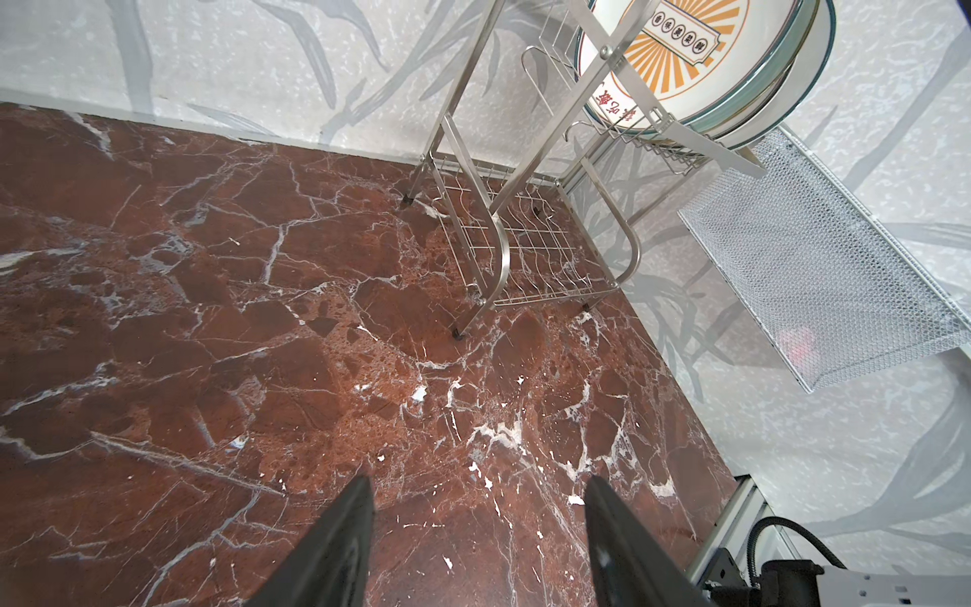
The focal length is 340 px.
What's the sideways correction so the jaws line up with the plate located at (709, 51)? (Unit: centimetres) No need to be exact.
right: 21 cm
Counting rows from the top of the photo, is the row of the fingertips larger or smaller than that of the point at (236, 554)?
smaller
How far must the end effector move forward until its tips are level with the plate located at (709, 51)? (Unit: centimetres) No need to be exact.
32 cm
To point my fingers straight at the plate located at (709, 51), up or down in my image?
up
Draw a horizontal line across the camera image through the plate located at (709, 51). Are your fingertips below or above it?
below
